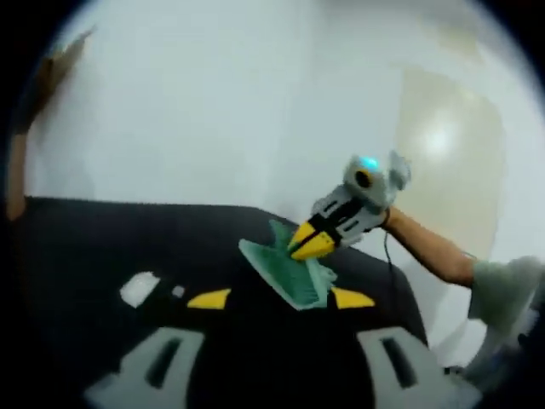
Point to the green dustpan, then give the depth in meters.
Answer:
(285, 266), 0.213 meters

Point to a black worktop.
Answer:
[102, 247]

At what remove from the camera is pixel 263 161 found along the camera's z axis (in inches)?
30.29

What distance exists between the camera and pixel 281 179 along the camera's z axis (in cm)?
79.9

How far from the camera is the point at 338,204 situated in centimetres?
24.3

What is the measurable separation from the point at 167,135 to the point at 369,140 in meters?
0.700

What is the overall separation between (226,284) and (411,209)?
0.649m

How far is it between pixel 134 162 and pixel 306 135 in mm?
670

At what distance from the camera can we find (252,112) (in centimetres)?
60.5

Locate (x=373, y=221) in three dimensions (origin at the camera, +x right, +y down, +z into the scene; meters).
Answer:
(0.120, 0.020, 0.211)

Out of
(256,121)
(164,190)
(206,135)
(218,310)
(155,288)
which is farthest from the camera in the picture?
(256,121)

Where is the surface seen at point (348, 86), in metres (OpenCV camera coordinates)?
(0.312, -0.555, 0.647)

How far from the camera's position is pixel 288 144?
2.582 feet

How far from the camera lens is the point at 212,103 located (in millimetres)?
454

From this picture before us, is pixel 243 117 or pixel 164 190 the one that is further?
pixel 243 117

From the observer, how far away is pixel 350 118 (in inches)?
25.65

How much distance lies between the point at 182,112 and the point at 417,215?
2.759 feet

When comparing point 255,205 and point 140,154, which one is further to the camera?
point 255,205

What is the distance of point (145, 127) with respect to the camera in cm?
31.7
